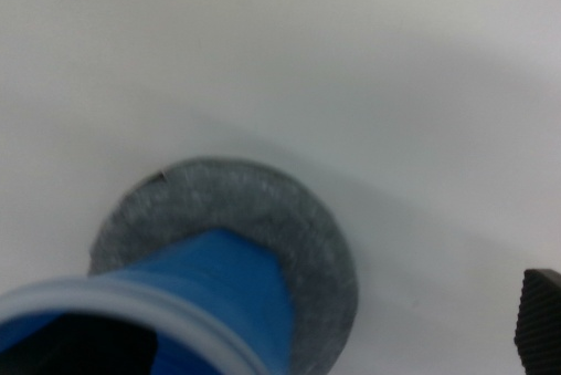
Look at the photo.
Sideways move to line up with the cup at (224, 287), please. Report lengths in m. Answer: Left 0.030 meters
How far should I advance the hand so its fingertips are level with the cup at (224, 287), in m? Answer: 0.014 meters
